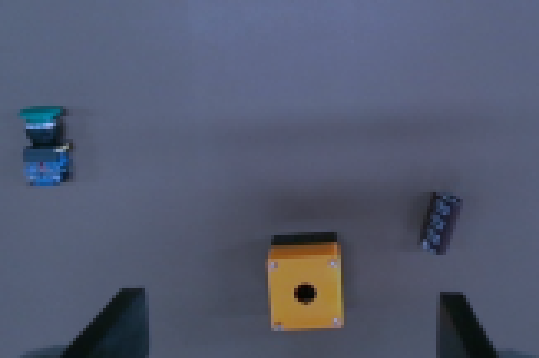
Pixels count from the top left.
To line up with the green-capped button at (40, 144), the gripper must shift left.
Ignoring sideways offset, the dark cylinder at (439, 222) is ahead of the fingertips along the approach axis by 13.8 inches.
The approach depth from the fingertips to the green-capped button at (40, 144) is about 13.5 inches.
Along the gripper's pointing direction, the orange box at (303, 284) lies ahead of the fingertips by 13.1 inches.
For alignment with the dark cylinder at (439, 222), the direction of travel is right.
